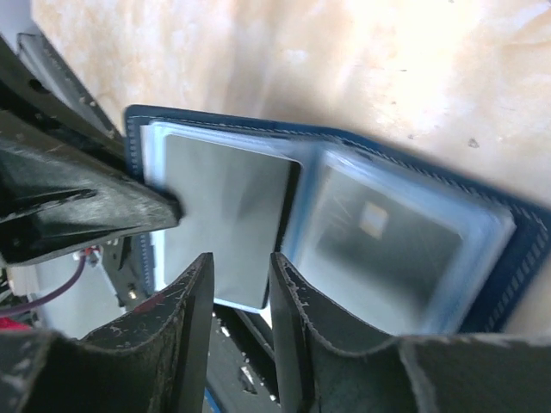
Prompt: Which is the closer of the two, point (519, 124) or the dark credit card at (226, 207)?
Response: point (519, 124)

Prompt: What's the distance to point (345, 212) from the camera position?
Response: 14.8 cm

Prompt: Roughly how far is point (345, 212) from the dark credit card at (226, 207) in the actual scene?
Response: 4.9 cm

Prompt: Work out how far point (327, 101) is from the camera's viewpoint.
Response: 15.4 cm

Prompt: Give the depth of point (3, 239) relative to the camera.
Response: 15.3 cm

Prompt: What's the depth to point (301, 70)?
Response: 16.0 cm

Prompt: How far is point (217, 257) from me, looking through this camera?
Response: 17.3 cm

